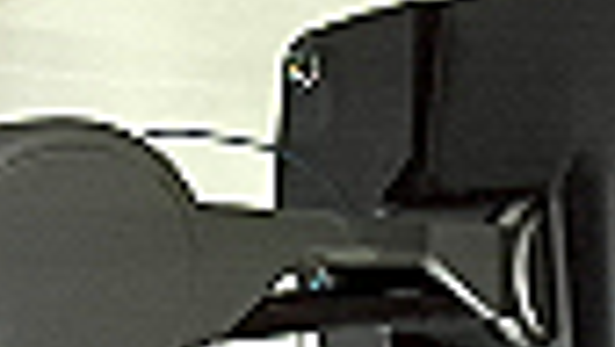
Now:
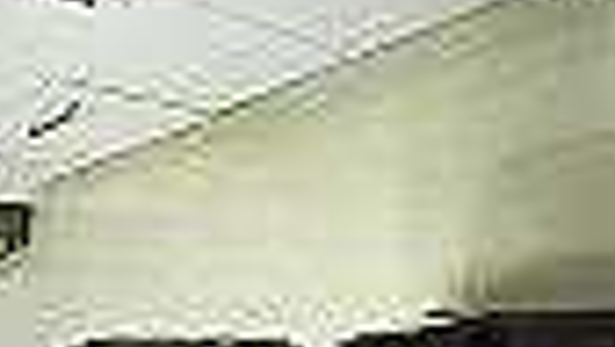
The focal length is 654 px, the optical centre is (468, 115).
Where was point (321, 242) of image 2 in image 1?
[267, 2]
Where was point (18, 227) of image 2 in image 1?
out of view
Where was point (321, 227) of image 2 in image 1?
out of view
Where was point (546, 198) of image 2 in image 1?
out of view
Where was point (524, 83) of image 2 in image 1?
out of view
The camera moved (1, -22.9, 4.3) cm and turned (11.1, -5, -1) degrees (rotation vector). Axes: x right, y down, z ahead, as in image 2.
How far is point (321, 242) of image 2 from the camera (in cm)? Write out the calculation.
In image 1: (267, 2)
Lens distortion: small
Without the rotation = (267, 2) rotated by (-11.1, 5, 1) degrees = (331, 128)
Disparity in y = 128 - 242 = -114 px
Pixels from centre = 128 - 115 = 13 px
Depth = (focal length * move down - pixels from centre * move ahead) / disparity = (654 * (-22.9) - 13 * 4.3) / (-114) = (-14976.6 - 55.9) / (-114) = -15032.5 / (-114) = 131.9 cm
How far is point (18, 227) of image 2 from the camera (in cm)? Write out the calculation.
In image 1: out of view, so can't triangulate
Depth: about 230.0 cm
